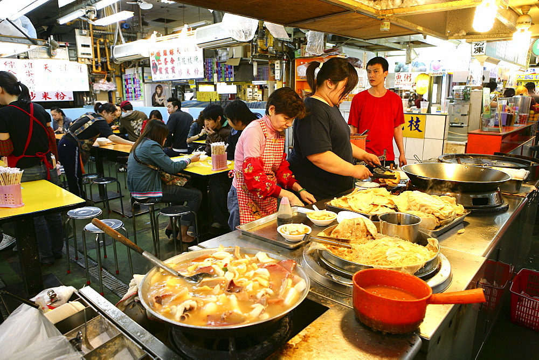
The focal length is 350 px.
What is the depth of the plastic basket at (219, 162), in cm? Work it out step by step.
Edges: (219, 154), (219, 170)
True size ≈ 21.0 cm
Apparent size = 170 − 154 = 16 px
Depth = focal length × true size / apparent size = 350 × 21.0 / 16 = 459.4 cm
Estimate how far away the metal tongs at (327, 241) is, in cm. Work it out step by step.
Edges: (303, 237), (350, 244)
True size ≈ 21.7 cm
Apparent size = √((350 − 303)² + (244 − 237)²) = 48 px
Depth = focal length × true size / apparent size = 350 × 21.7 / 48 = 158.2 cm
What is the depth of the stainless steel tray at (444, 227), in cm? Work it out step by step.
Edges: (421, 231), (470, 210)
True size ≈ 28.0 cm
Apparent size = √((470 − 421)² + (231 − 210)²) = 53 px
Depth = focal length × true size / apparent size = 350 × 28.0 / 53 = 184.9 cm
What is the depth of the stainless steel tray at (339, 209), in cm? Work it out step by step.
Edges: (324, 205), (378, 219)
True size ≈ 34.1 cm
Apparent size = √((378 − 324)² + (219 − 205)²) = 56 px
Depth = focal length × true size / apparent size = 350 × 34.1 / 56 = 213.1 cm
